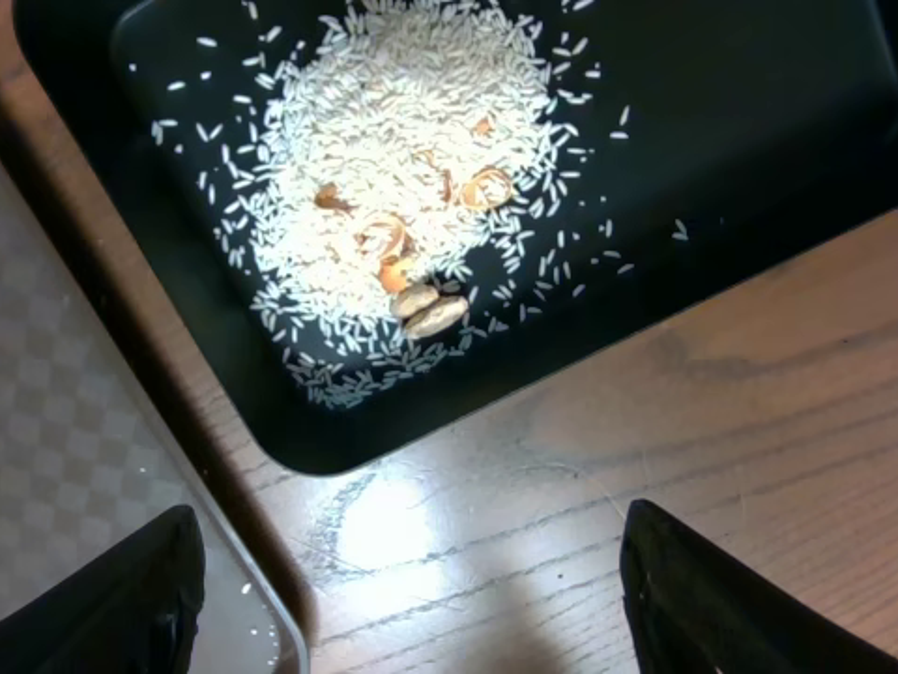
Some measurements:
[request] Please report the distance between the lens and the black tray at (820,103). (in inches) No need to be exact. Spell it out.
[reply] Nine inches.
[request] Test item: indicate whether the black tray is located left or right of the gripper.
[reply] Right.
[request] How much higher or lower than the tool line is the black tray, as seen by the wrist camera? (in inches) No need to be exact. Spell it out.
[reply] Two inches up.
